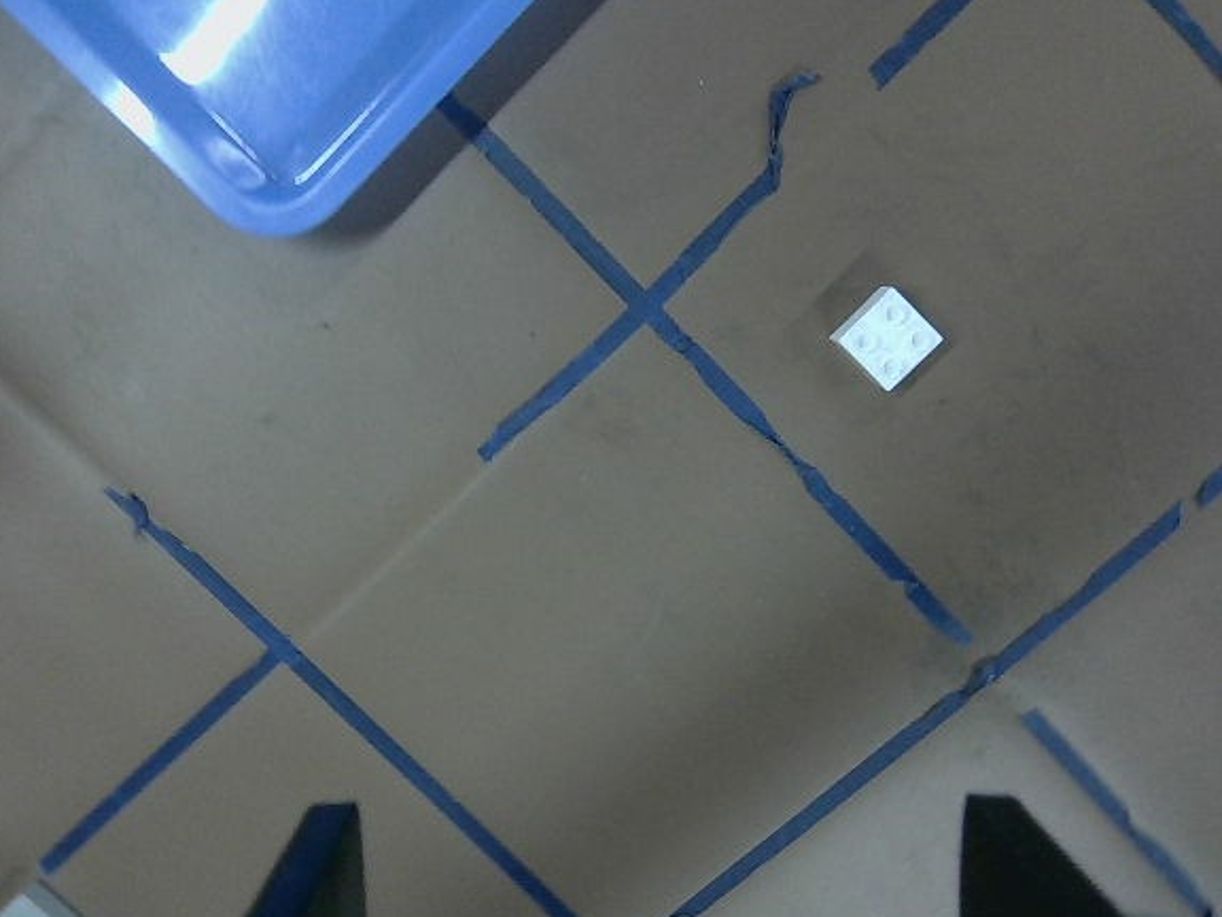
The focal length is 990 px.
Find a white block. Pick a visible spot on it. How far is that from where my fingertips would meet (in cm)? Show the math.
Where the fingertips would meet: at (656, 822), depth ≈ 16.0 cm
White block: at (887, 338), depth ≈ 41.8 cm
Ahead = object depth - fingertip depth = 41.8 - 16.0 = 25.8 cm
Right of the fingertips ≈ 11.7 cm
Down from the fingertips ≈ -11.2 cm
Straight-line distance = √(ahead² + right² + down²) = √(25.8² + 11.7² + (-11.2)²) = 30.5 cm
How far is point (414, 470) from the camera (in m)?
0.459
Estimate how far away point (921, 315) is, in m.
0.436
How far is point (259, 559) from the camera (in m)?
0.472
